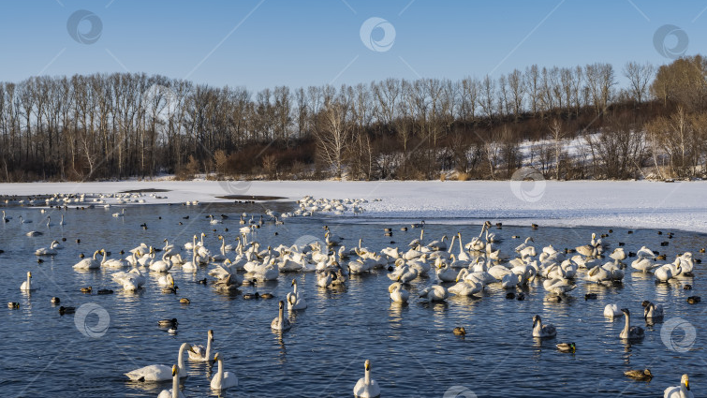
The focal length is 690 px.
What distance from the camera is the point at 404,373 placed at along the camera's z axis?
1123cm

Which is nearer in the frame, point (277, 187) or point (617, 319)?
point (617, 319)

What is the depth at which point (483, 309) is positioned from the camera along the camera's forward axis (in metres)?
15.5

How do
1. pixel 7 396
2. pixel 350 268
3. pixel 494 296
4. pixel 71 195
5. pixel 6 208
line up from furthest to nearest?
pixel 71 195, pixel 6 208, pixel 350 268, pixel 494 296, pixel 7 396

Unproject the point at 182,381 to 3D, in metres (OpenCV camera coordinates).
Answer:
(-2.66, 2.84, 10.82)

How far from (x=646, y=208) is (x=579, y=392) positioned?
32143mm

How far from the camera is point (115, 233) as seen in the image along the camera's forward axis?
32.3m

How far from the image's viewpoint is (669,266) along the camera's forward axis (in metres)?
18.4

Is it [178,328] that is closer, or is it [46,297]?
[178,328]

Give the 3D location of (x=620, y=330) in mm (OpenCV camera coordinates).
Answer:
(5220, 2564, 13498)

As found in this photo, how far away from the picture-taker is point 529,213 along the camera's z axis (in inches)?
1520

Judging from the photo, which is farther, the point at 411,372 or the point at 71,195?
the point at 71,195

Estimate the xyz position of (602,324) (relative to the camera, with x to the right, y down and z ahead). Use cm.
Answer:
(505, 254, 1398)

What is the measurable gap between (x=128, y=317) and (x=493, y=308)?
7971mm

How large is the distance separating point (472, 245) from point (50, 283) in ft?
45.8

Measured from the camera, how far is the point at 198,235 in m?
30.8

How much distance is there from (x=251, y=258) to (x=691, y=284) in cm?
1246

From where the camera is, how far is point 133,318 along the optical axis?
14842 millimetres

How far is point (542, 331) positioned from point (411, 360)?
9.09 ft

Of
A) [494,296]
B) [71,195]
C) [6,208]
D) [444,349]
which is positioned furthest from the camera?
[71,195]

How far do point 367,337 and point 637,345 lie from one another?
4929mm

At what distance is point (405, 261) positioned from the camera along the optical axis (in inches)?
818

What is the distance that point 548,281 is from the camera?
17133 mm
